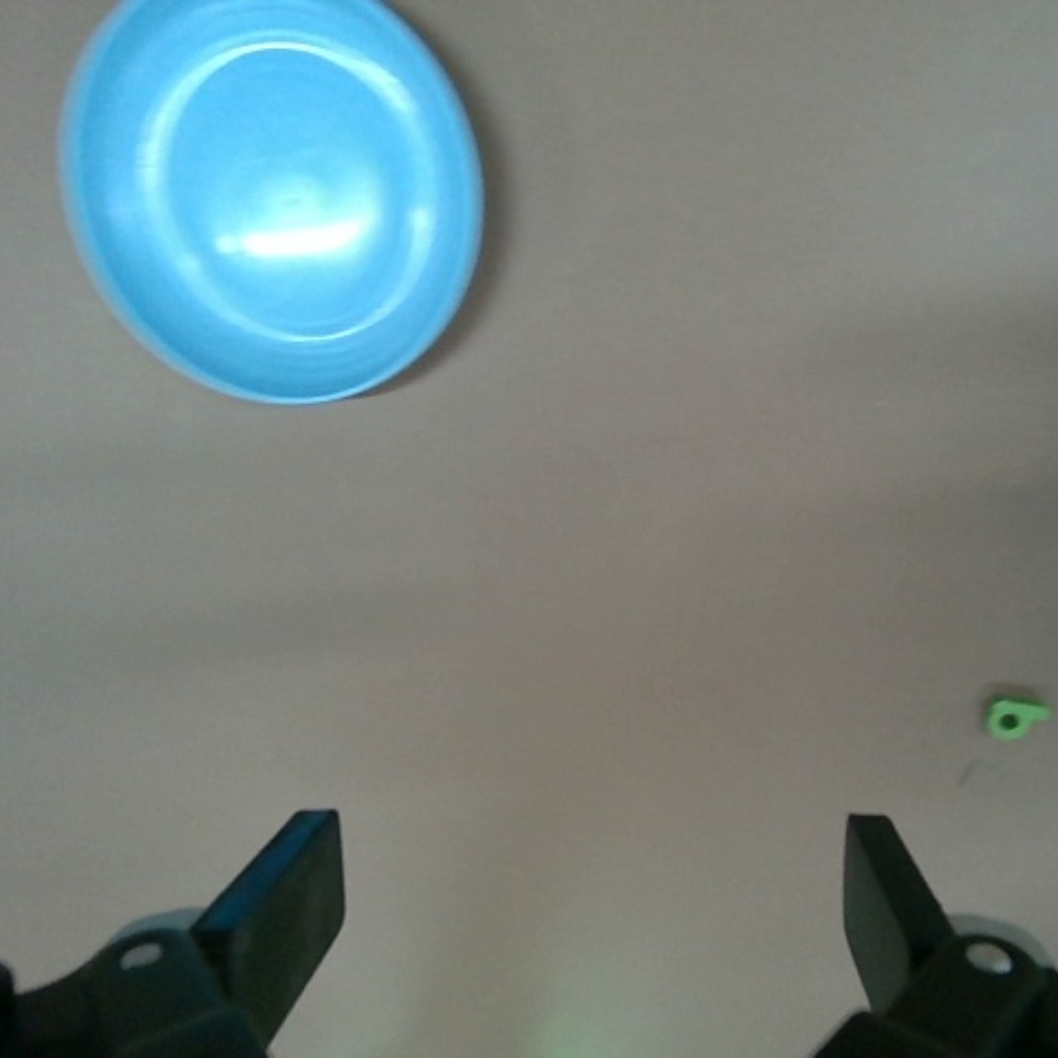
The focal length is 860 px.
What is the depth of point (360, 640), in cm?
49.7
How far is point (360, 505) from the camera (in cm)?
47.4
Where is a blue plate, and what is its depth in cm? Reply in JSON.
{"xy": [272, 197], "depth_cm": 42.6}
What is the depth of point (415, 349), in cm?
42.4
